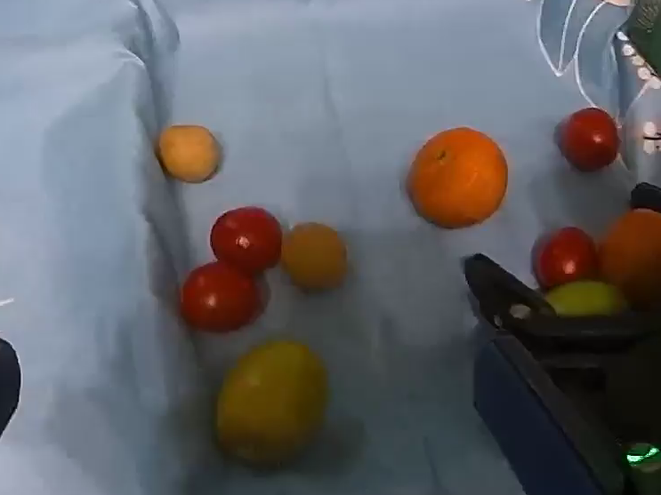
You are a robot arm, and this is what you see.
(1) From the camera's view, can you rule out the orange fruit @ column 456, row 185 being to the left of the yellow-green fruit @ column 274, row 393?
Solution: yes
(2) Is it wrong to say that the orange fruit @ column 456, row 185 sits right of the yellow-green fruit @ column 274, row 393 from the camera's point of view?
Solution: no
